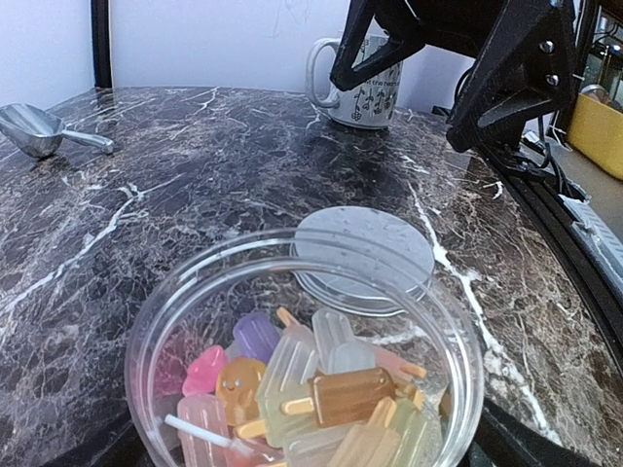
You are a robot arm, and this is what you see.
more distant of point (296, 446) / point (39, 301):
point (39, 301)
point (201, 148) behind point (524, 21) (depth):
219 millimeters
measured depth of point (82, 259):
169 millimeters
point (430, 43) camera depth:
196 millimeters
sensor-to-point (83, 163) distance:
271 millimeters
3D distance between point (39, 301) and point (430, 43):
293 millimeters
